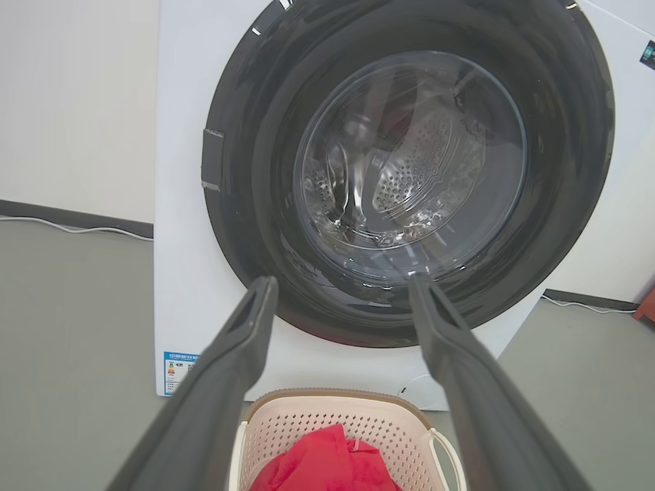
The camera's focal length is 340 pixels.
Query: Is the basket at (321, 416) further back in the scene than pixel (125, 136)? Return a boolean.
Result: false
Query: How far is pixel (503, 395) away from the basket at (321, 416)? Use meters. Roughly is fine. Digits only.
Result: 0.49
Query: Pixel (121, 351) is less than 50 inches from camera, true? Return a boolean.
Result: true
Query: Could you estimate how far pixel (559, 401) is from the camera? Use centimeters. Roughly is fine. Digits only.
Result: 68
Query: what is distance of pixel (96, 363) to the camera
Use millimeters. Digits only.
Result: 585
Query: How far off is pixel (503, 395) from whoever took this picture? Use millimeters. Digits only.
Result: 61
